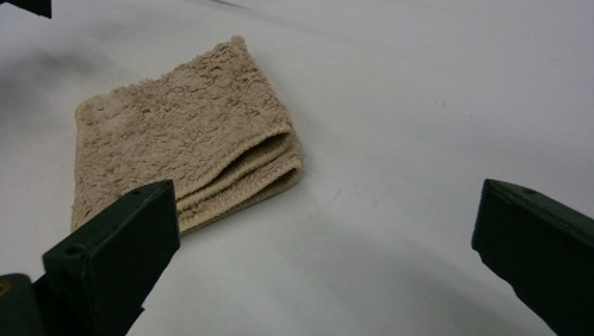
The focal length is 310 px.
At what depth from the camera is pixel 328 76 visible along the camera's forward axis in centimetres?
20.5

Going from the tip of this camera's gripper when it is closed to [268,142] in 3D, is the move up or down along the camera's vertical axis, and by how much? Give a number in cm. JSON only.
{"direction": "up", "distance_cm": 2.0}

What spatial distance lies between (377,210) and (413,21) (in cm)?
15.9

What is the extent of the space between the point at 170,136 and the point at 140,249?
0.12 meters

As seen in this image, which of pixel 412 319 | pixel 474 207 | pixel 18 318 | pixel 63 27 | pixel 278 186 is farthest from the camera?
pixel 63 27

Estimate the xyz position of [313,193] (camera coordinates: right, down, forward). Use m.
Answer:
(0.008, 0.013, 0.154)

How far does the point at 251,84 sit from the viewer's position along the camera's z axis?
185 mm

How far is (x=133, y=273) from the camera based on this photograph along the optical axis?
7.0 centimetres

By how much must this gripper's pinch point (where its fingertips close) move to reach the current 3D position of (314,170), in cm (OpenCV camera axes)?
(0.1, -0.5, 5.0)

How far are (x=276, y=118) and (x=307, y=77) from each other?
0.224ft

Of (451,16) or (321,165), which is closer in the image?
(321,165)

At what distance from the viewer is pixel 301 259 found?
13.5 centimetres

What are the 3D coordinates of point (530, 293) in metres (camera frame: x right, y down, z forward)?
(0.056, 0.030, 0.072)

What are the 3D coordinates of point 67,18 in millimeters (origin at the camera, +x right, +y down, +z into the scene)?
(-282, -184, 373)

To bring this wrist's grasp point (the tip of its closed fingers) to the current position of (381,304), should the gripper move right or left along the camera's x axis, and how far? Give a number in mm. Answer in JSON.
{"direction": "right", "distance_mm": 24}

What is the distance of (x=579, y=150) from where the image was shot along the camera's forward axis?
5.44 inches

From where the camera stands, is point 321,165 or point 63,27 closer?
point 321,165

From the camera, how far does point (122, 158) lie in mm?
174

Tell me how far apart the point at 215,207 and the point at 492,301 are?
0.402ft

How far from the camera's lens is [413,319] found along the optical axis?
0.11 meters

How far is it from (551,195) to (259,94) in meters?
0.15

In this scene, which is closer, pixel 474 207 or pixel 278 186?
pixel 474 207

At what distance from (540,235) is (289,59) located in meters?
0.19

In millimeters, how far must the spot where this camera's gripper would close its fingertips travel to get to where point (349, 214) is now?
38

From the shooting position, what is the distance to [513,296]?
0.363 feet

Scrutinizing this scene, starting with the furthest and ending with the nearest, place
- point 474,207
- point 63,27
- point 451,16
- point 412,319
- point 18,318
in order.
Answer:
point 63,27 → point 451,16 → point 474,207 → point 412,319 → point 18,318

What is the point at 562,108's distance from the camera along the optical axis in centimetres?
15.3
